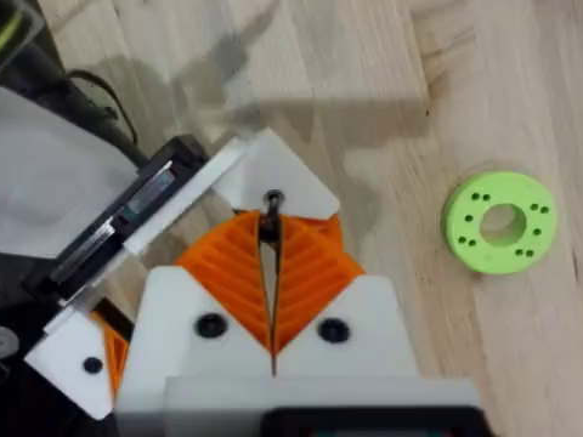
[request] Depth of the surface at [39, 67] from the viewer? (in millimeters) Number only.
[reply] 188
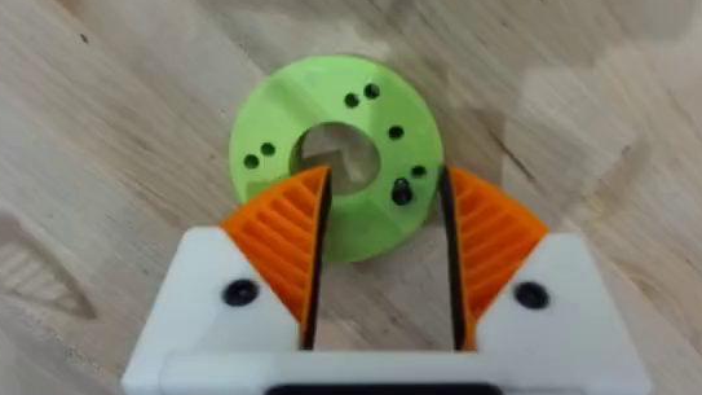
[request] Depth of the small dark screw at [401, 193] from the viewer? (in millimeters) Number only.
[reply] 199
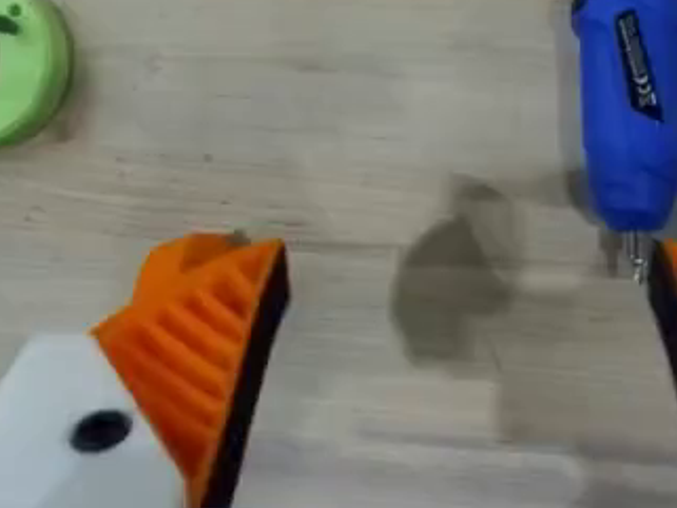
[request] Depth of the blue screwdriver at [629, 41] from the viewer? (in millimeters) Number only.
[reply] 318
